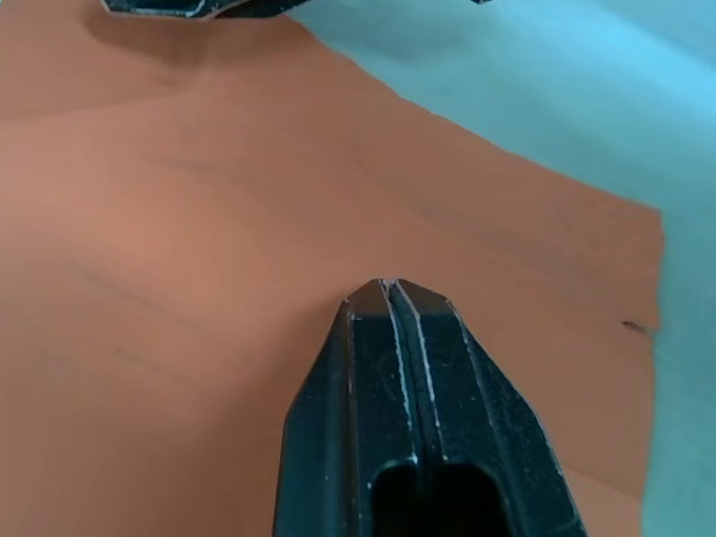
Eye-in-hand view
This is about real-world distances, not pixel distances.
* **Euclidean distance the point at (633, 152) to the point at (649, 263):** 1.4 in
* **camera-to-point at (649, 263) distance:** 4.8 in
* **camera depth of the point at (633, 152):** 5.6 in
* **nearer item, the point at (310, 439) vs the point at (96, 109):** the point at (310, 439)
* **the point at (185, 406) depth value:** 3.3 in
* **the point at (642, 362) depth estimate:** 4.2 in
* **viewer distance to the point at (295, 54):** 4.9 in
